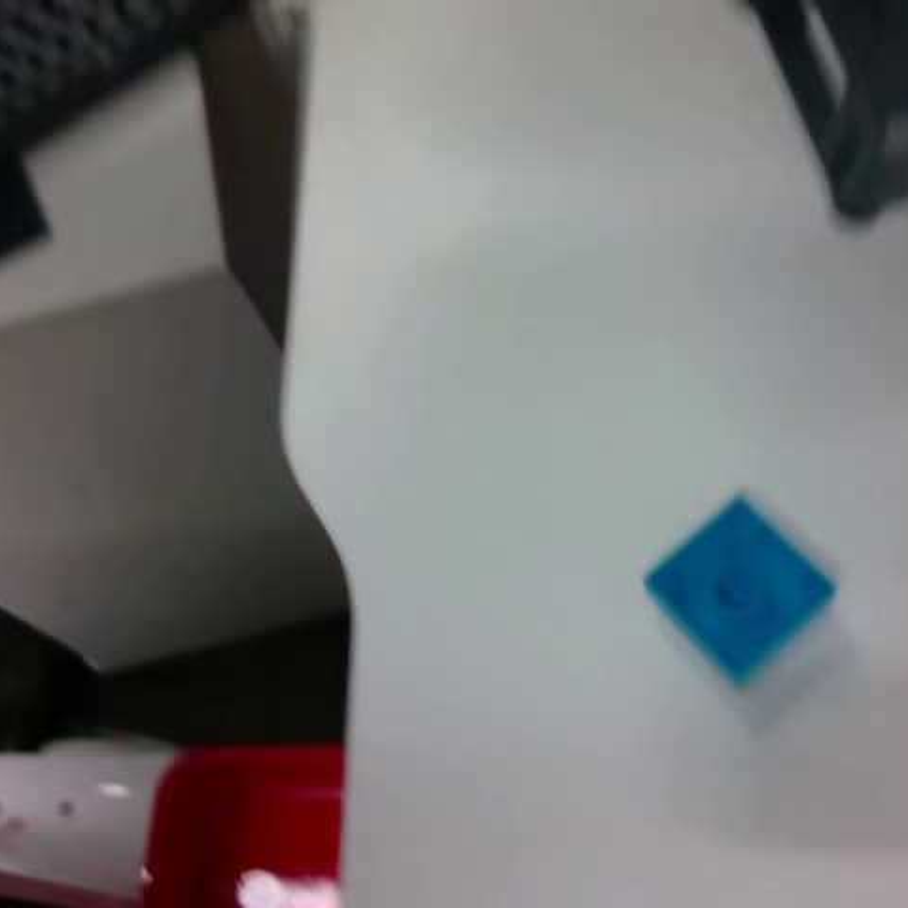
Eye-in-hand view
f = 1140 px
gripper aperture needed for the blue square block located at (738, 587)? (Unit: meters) Close to 0.033 m.
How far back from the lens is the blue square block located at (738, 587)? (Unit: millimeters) 273 mm or so.
